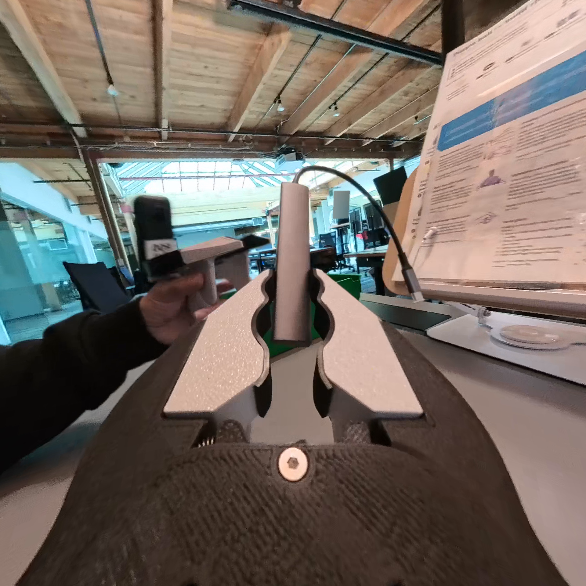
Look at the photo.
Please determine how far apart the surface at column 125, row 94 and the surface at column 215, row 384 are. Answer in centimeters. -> 522.7 cm
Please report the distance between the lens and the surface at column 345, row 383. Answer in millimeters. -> I'd say 70 mm.
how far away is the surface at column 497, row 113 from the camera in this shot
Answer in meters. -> About 0.334 m.
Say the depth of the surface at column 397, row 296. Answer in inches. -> Its depth is about 117.4 in.
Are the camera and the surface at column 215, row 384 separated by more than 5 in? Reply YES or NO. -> NO
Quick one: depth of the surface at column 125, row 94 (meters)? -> The depth is 3.622 m.
